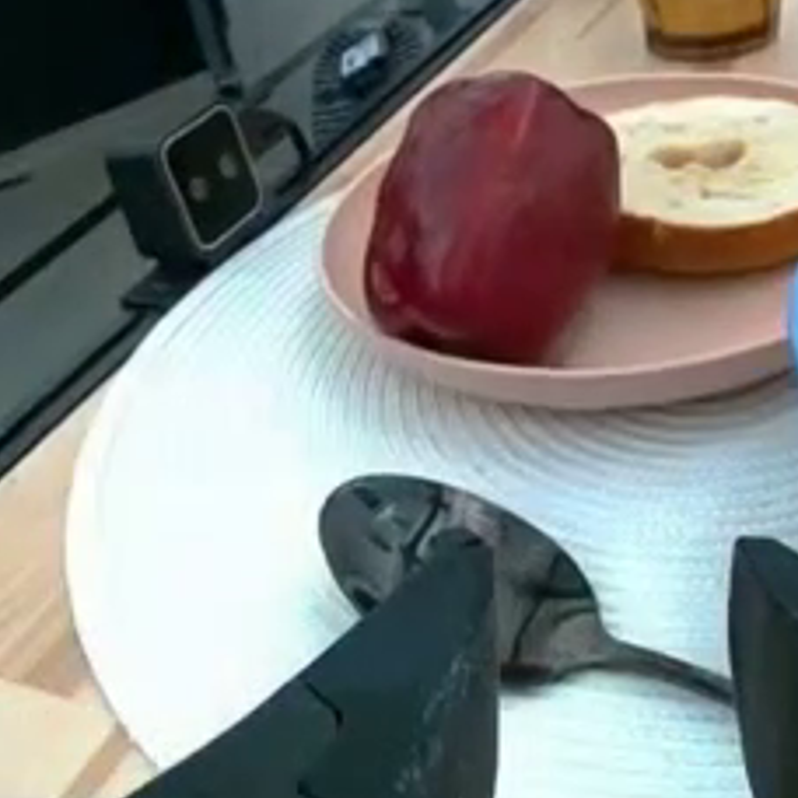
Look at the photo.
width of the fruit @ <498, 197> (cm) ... 6.6
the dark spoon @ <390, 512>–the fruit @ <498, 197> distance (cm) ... 8.8
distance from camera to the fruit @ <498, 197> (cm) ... 30.0
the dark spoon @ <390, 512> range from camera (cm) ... 28.0
